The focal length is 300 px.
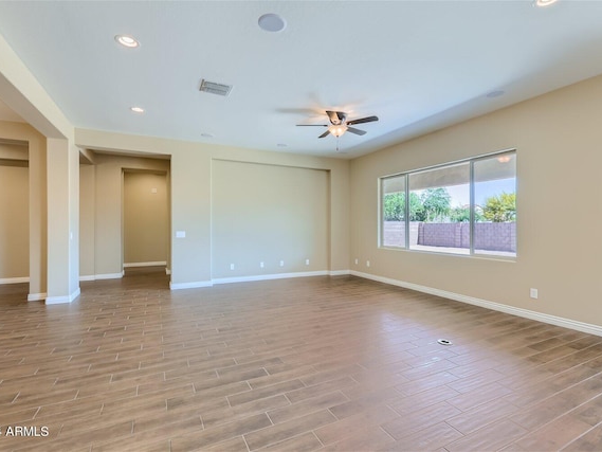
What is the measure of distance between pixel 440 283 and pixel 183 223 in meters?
5.16

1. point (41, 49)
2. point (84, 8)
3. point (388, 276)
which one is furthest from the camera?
point (388, 276)

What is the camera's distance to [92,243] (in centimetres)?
710

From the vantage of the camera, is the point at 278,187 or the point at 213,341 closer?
the point at 213,341

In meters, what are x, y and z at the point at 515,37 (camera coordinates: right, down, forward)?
(1.97, -1.72, 2.68)

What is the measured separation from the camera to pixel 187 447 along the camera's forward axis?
5.78 ft

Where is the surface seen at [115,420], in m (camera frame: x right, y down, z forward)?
(-1.23, 1.29, 2.01)

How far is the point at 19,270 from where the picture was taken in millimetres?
6895

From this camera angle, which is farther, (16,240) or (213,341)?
(16,240)

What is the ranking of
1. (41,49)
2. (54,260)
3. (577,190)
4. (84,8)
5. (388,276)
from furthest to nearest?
1. (388,276)
2. (54,260)
3. (577,190)
4. (41,49)
5. (84,8)

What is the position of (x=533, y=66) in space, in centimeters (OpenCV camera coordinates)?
(253, -174, 317)

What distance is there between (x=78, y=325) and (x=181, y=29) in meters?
3.74

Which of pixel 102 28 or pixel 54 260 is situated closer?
pixel 102 28

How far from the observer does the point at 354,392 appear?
7.62ft

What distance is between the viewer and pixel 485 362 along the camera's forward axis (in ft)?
9.10

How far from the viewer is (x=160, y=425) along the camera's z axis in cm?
197

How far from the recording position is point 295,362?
286 centimetres

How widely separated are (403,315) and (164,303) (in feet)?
12.6

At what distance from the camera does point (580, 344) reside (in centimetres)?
314

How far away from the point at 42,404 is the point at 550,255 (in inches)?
215

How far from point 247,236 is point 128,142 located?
3012 mm

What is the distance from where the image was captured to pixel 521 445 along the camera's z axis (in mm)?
1728

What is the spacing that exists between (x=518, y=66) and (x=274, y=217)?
17.6 feet
